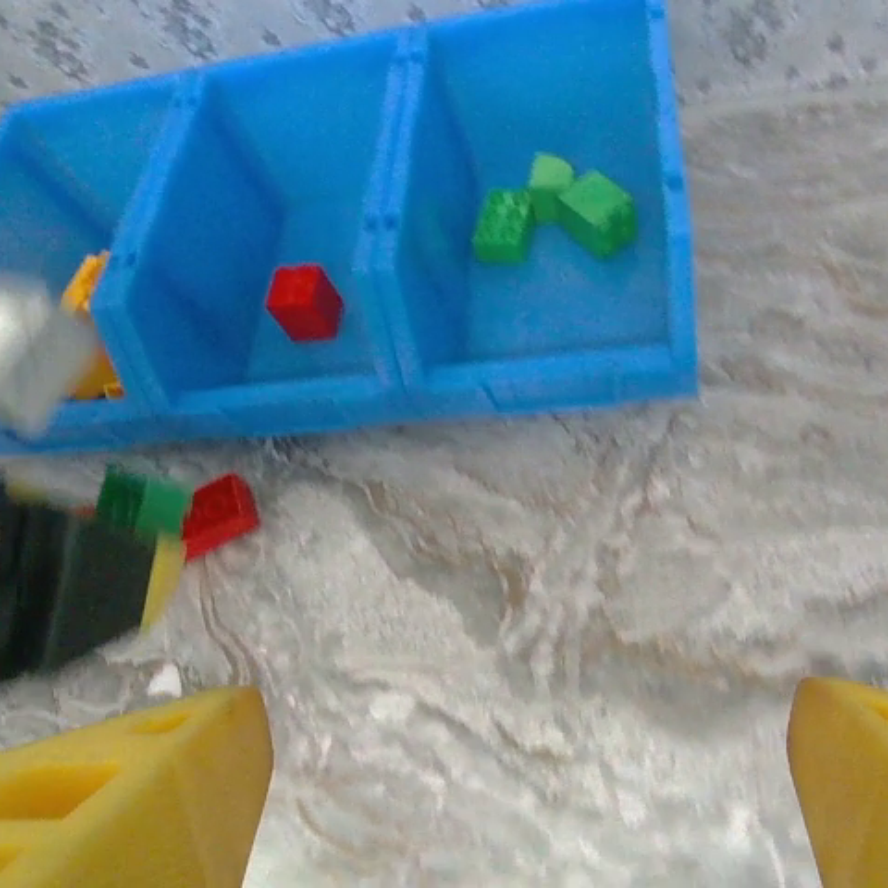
Along the gripper's pointing direction, the blue bin at (539, 385) lies ahead of the fingertips by 28.4 centimeters.
The lateral shift required before the jaws line up with the blue bin at (539, 385) is 0.9 centimeters right.
